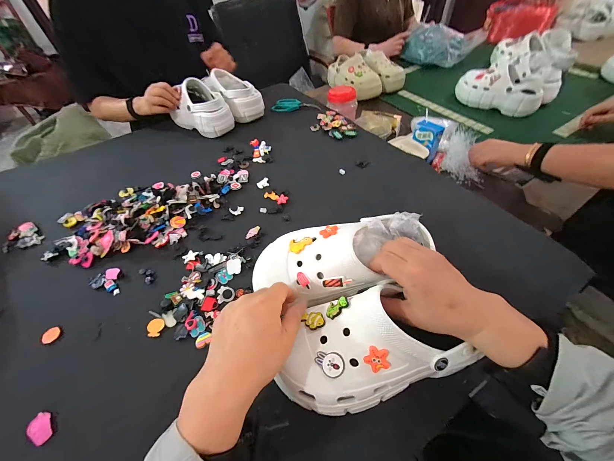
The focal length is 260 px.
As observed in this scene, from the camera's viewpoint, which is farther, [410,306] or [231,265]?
[231,265]

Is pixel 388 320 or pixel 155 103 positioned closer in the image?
pixel 388 320

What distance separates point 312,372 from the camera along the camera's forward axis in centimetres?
26.5

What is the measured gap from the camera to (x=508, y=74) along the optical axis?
87.0cm

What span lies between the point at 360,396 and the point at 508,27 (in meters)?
1.988

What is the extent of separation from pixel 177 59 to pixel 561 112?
129.5cm

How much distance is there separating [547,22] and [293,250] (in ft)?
6.752

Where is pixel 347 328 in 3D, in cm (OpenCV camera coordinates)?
(4.3, 10.4, 27.6)

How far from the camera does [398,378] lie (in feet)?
0.859

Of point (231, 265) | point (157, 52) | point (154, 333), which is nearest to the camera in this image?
point (154, 333)

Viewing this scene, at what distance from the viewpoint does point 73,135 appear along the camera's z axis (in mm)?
1087

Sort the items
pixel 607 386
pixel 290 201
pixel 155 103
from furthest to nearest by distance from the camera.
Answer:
pixel 155 103 > pixel 290 201 > pixel 607 386

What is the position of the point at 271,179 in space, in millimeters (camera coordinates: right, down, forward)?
(-81, -116, 585)

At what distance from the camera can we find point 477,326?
0.252 m

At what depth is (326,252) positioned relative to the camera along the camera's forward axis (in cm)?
32.0

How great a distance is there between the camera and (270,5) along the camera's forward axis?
4.611ft

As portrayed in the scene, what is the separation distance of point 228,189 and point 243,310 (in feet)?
1.221

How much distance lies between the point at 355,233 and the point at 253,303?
0.148 meters

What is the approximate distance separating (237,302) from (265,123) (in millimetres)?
649

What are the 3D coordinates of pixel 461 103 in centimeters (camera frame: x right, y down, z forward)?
(59.2, -48.9, 99.1)

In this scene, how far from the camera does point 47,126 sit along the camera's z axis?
1.144m

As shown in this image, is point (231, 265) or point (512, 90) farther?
point (512, 90)

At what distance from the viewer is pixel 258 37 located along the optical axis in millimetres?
1489
